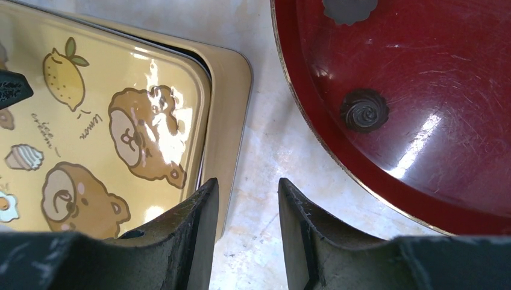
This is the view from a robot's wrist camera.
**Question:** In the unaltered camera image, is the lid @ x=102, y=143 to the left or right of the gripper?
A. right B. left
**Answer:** B

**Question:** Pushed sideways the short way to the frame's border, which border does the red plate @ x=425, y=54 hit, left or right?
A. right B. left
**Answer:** A

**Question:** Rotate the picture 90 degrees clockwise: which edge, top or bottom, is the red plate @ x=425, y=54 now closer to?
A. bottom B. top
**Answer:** A

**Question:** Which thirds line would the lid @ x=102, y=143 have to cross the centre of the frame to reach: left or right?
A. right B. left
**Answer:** A

